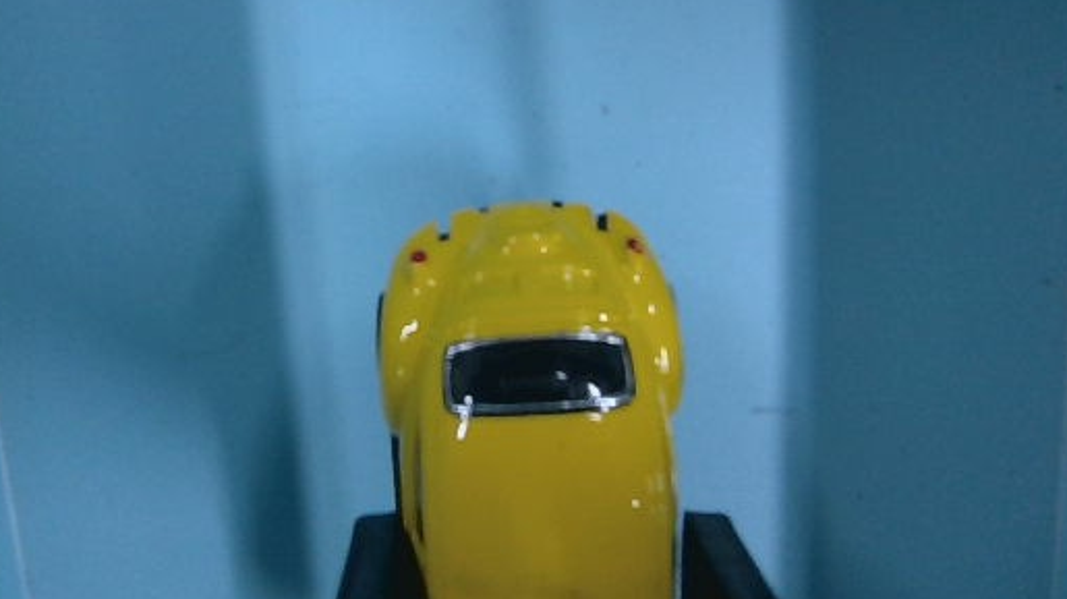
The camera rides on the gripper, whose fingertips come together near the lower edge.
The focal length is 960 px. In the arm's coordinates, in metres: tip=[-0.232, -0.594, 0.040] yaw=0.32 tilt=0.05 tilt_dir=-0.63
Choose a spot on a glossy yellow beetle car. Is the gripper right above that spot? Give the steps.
Glossy yellow beetle car: at (529, 320)
Where the gripper would land: (543, 575)
Error right in the picture ≈ -0.004 m
Error up in the picture ≈ 0.046 m
Picture right, in the arm's axes = (cos(yaw), sin(yaw)) = (cos(0.32), sin(0.32)) = (0.949, 0.315)
Picture up, in the arm's axes = (-sin(yaw), cos(yaw)) = (-0.315, 0.949)
Move = error right × picture right + error up × picture up = -0.004 × (0.949, 0.315) + 0.046 × (-0.315, 0.949) = (-0.018, 0.042) m
Target = tip + move = (-0.232, -0.594) + (-0.018, 0.042) = (-0.250, -0.552) m
Distance to move = √((-0.018)² + 0.042²) = 0.046 m
Lined up (within 0.02 m)? 0.046 ≥ 0.02, so no
